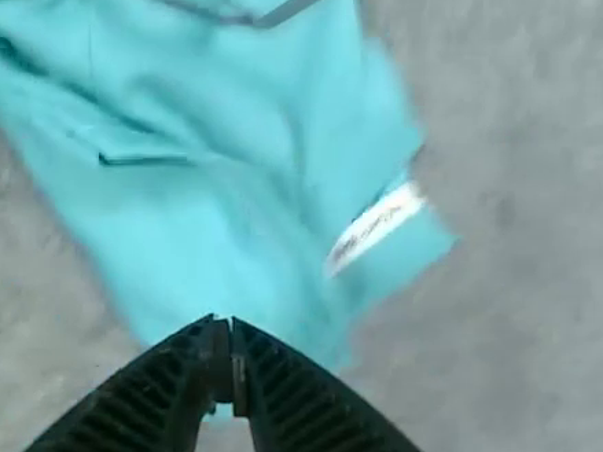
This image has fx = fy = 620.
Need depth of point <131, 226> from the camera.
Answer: Maybe 204 millimetres.
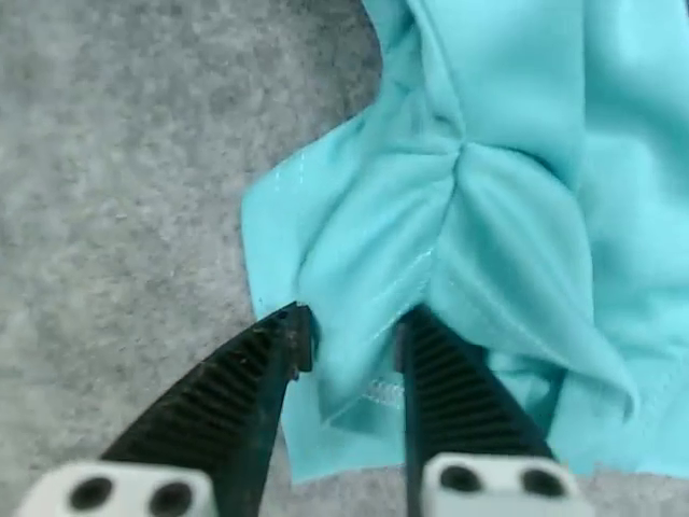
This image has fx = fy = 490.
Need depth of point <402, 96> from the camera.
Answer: Maybe 116 millimetres.
